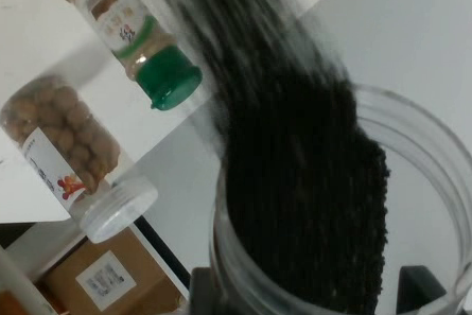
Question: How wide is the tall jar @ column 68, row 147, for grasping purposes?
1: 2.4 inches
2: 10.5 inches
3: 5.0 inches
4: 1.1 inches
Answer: 1

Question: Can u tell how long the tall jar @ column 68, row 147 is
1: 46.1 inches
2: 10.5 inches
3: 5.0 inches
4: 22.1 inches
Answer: 3

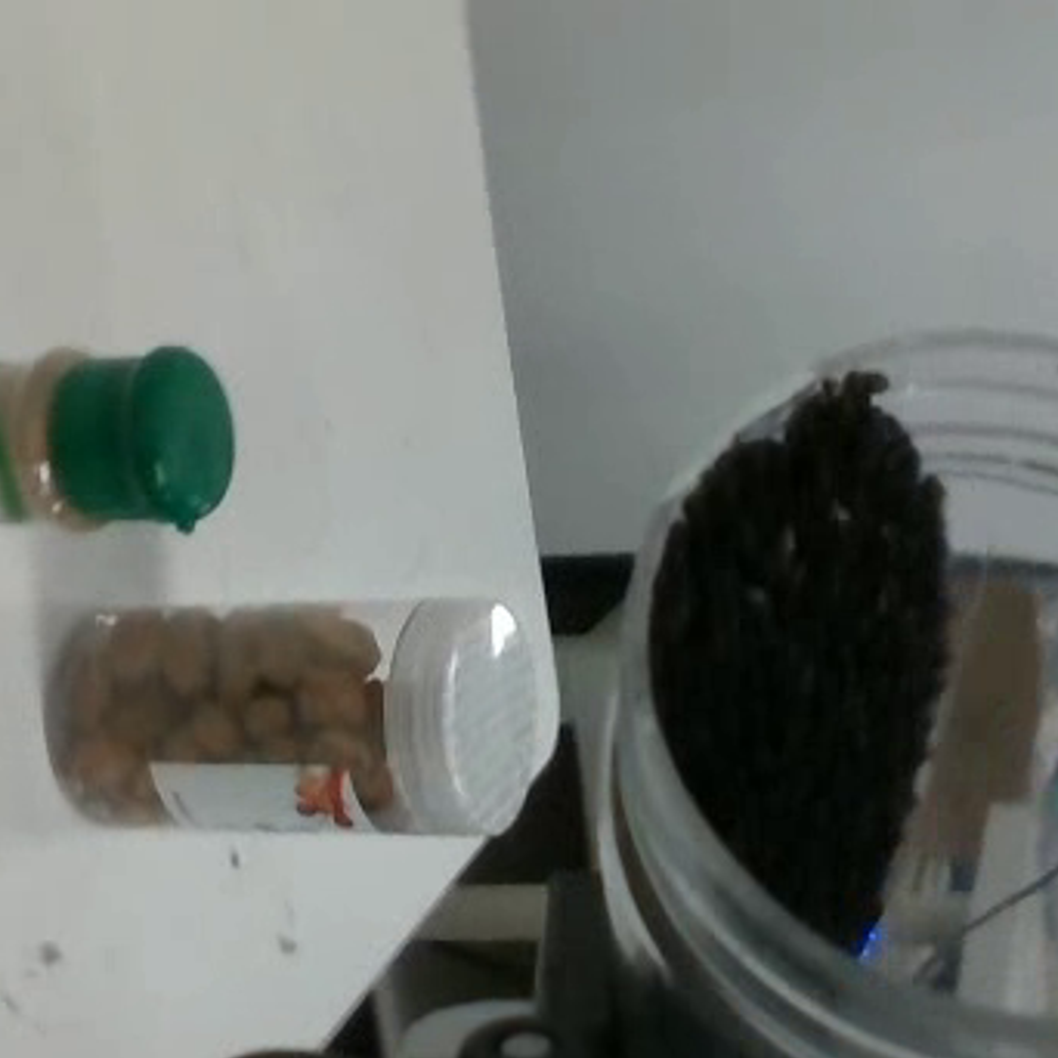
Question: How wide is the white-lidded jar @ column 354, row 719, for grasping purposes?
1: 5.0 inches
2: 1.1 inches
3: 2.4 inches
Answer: 3

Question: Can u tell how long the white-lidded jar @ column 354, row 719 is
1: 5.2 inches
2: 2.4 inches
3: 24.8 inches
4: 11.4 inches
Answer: 1

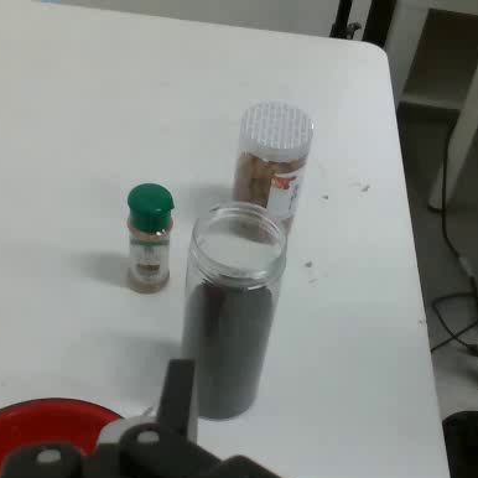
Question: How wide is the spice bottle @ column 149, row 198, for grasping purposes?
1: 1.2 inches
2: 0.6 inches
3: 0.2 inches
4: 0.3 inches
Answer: 1

